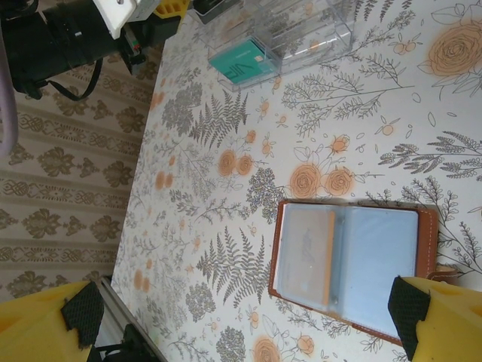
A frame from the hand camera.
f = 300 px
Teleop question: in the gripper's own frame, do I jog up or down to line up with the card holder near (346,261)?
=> For pointing at the card holder near (346,261), the required vertical shift in the gripper's frame is down.
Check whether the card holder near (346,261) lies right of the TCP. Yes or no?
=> yes
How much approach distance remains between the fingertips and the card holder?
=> In the pointing direction, the distance still to close between the jaws and the card holder is 5.2 inches.
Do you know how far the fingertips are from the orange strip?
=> The orange strip is located 7.7 inches from the end effector's fingertips.
